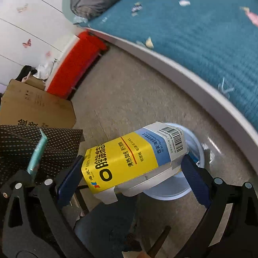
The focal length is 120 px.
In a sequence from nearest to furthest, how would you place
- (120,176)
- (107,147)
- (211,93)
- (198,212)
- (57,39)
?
1. (120,176)
2. (107,147)
3. (211,93)
4. (198,212)
5. (57,39)

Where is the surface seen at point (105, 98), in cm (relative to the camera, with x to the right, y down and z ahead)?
(-19.3, -25.4, 97.9)

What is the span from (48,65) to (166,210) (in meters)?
1.731

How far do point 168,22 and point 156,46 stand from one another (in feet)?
0.323

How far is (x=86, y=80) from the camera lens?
4.107 feet

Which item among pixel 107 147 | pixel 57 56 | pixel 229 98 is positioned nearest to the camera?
pixel 107 147

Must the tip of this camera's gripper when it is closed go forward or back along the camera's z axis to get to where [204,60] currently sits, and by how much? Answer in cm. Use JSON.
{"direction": "forward", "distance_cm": 3.6}

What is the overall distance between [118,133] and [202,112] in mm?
547

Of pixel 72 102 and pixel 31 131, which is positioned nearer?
pixel 31 131

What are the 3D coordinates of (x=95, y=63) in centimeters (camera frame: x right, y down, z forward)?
(-38.9, -74.2, 122.2)

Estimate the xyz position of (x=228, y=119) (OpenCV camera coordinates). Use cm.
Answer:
(19.8, -1.6, 18.2)

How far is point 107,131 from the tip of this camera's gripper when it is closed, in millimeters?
782

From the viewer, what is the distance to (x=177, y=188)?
393mm

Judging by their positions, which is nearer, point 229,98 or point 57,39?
point 229,98

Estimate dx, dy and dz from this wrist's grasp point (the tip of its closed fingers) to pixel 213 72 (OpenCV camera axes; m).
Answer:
(0.142, -0.127, 0.028)

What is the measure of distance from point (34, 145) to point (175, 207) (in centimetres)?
68.1

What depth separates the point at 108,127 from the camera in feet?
2.933

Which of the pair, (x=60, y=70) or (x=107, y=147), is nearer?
(x=107, y=147)

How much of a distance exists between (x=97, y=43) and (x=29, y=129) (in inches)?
43.98

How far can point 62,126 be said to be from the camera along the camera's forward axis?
1.138 meters

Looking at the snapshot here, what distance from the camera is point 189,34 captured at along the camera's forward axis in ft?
0.613

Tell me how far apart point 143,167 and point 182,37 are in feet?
0.915

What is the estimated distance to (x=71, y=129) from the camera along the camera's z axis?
1.604 feet

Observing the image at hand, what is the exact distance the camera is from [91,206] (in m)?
0.876

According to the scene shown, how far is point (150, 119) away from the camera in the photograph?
2.314 feet

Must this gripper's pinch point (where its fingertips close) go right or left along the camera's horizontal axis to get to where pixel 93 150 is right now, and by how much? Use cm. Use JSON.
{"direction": "left", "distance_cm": 4.1}

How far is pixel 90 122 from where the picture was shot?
3.424 ft
